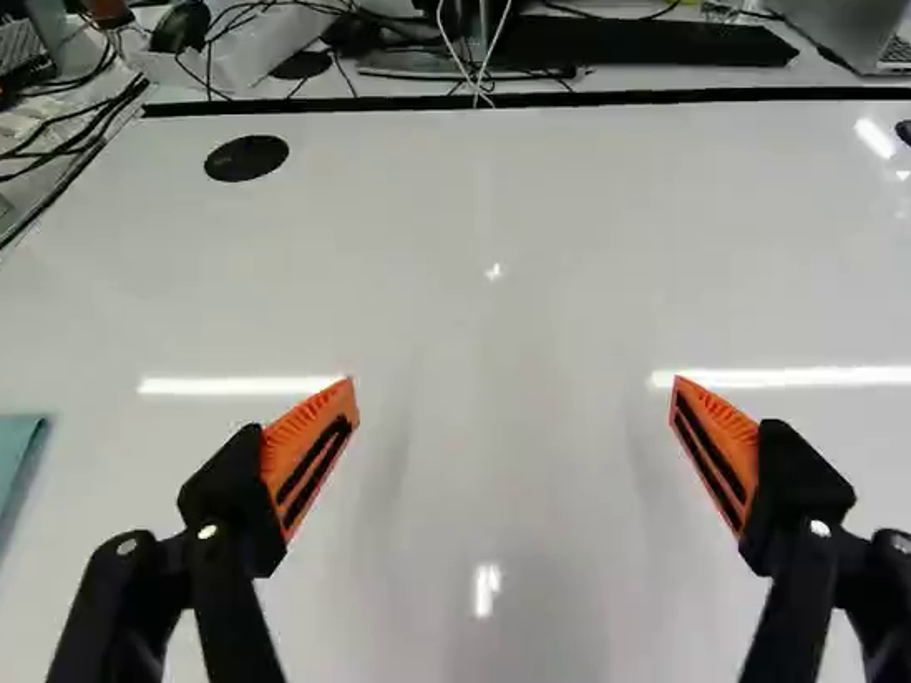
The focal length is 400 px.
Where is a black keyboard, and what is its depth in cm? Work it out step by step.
Position in the image: (538, 42)
Edge pixels: (500, 42), (785, 42)
Apparent span = 785 − 500 = 285 px
True span ≈ 41.8 cm
Distance from the camera = focal length × true span ÷ apparent span = 400 × 41.8 ÷ 285 = 58.7 cm
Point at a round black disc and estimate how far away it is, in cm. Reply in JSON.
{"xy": [248, 158], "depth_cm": 44.3}
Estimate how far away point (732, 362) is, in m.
0.294
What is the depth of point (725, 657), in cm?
19.5
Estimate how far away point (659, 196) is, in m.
0.409
